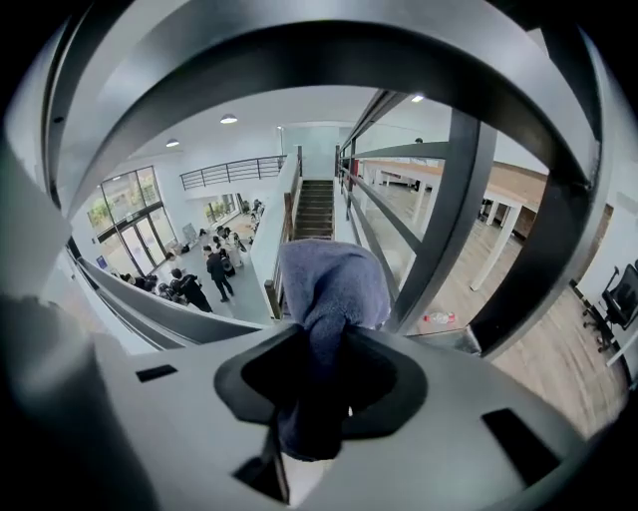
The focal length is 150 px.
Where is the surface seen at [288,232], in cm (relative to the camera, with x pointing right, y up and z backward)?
(-93.6, 57.9, -435.8)

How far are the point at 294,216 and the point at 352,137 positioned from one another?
12.322ft

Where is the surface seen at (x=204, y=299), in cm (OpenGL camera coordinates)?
(-311.5, -130.3, -337.7)

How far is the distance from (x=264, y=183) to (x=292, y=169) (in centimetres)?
191.8

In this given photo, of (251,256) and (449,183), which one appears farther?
(251,256)

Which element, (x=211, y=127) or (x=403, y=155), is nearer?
(x=403, y=155)

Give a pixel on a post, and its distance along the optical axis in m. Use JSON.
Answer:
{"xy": [443, 231], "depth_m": 0.195}

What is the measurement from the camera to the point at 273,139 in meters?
4.989

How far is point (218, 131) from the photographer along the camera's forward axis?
459.1 cm

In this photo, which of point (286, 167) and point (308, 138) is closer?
point (286, 167)

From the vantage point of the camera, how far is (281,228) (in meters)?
3.896

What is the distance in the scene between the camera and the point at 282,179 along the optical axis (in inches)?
148.88

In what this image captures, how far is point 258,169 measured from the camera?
547.0cm

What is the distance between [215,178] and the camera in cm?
570.8

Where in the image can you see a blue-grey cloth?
(330, 290)

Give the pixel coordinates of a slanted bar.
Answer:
(189, 313)

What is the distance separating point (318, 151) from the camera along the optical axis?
20.330 feet

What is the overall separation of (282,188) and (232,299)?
3.680m

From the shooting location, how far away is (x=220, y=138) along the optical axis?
4797 mm

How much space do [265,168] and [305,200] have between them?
2.394m
